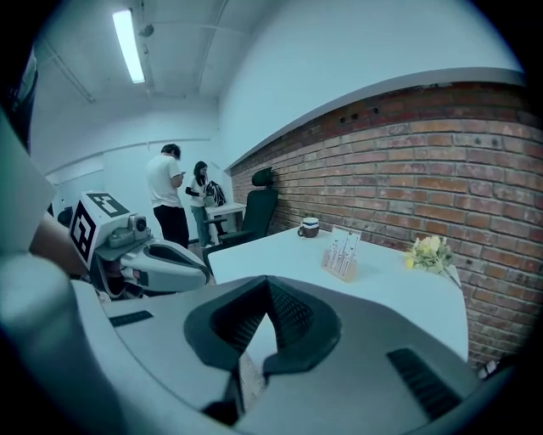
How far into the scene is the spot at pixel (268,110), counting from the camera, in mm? 920 millimetres
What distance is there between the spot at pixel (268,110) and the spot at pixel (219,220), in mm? 1149 millimetres
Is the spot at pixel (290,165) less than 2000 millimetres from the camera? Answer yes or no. Yes
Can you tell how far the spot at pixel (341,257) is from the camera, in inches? 13.2 inches
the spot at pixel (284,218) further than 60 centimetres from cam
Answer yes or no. Yes
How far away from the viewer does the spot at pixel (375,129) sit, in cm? 45.0 centimetres
